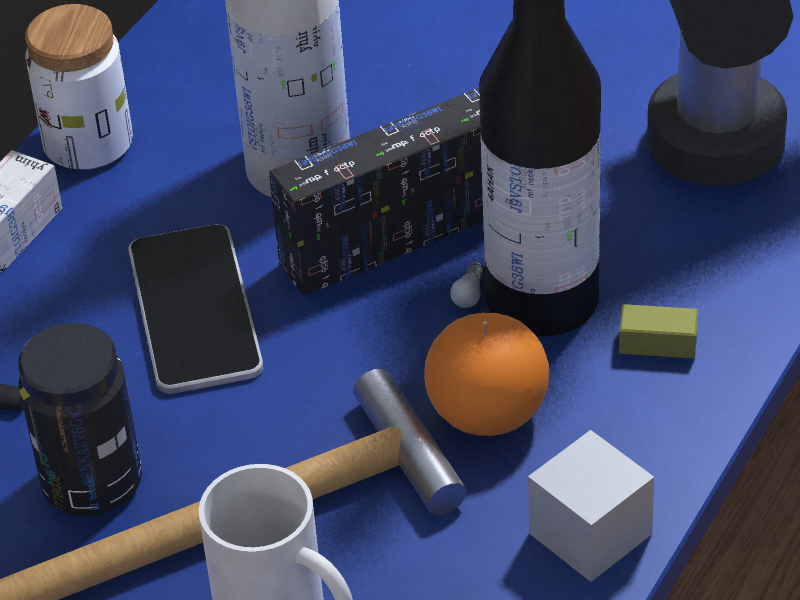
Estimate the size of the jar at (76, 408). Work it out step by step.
Physical size ≈ 12.5 cm
Edge pixels: (60, 324), (98, 513)
Size in pixels = √((98 - 60)² + (513 - 324)²) = 193 px
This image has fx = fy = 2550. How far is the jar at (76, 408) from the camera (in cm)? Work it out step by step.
Depth = focal length × physical size / size in pixels = 2550 × 12.5 / 193 = 165.2 cm
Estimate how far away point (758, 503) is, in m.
2.479
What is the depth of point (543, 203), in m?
1.609
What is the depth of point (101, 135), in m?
1.808
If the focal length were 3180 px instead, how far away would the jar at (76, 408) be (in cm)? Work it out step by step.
Depth = focal length × physical size / size in pixels = 3180 × 12.5 / 193 = 206.0 cm
